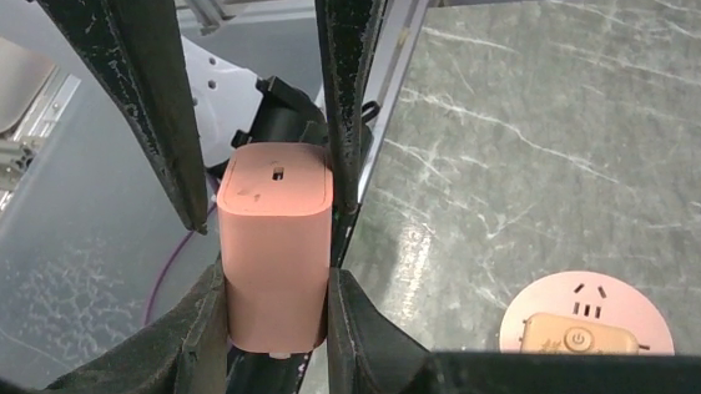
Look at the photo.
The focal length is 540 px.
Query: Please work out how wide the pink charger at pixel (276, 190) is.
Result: 26 millimetres
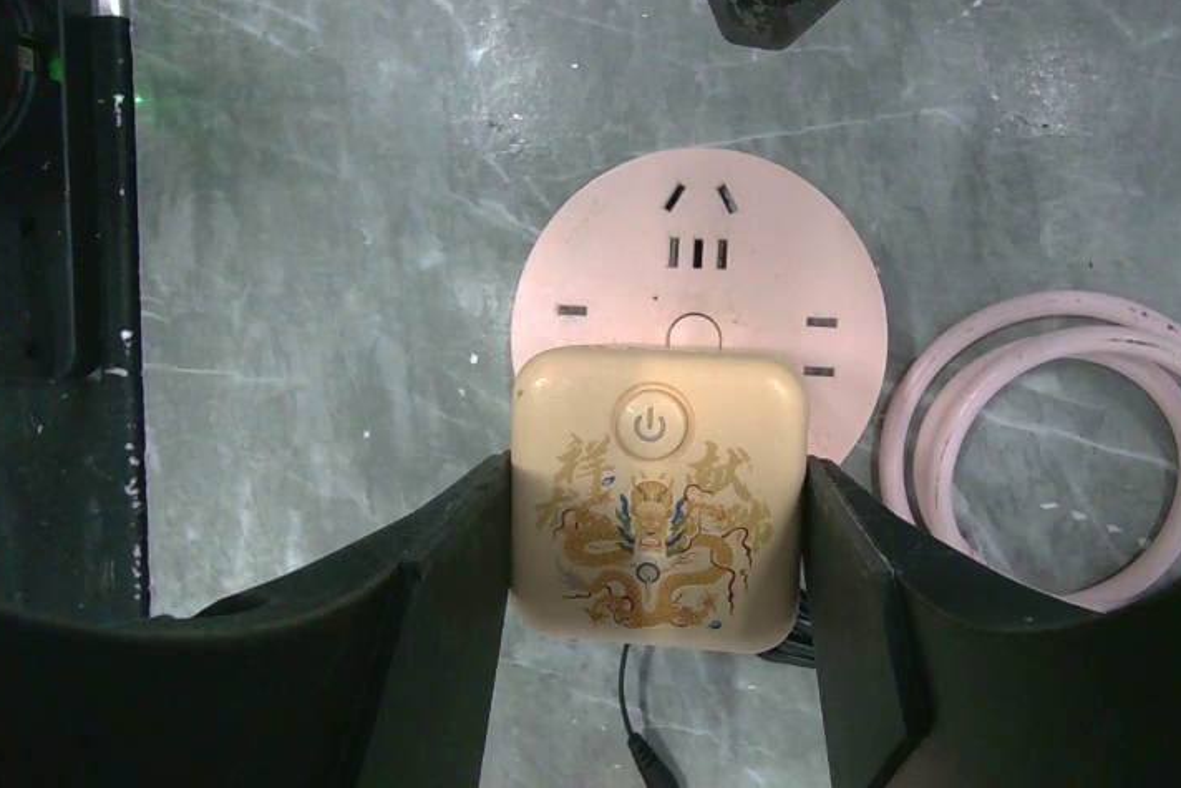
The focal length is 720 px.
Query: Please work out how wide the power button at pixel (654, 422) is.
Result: 13 millimetres
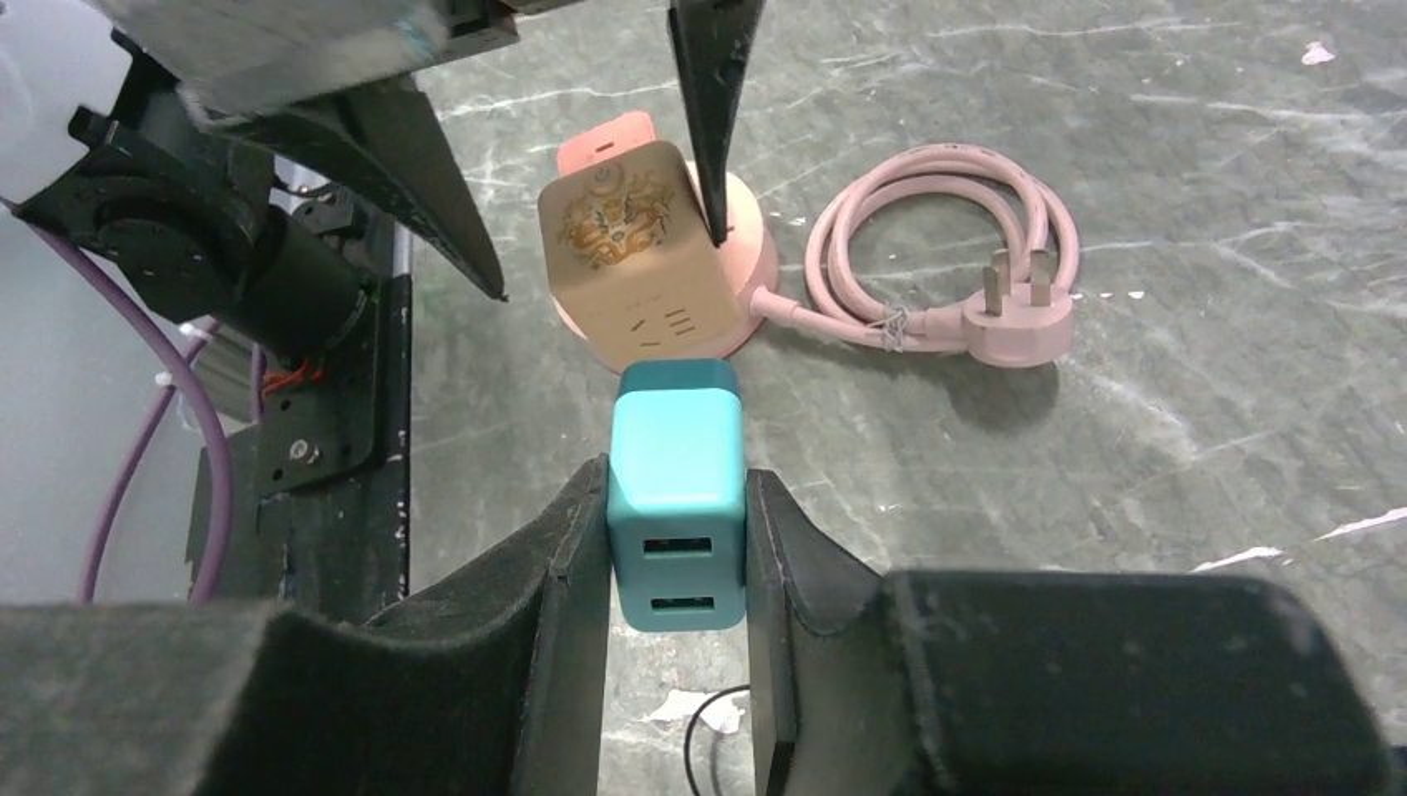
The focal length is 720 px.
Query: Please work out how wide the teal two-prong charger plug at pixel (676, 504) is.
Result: 24 millimetres
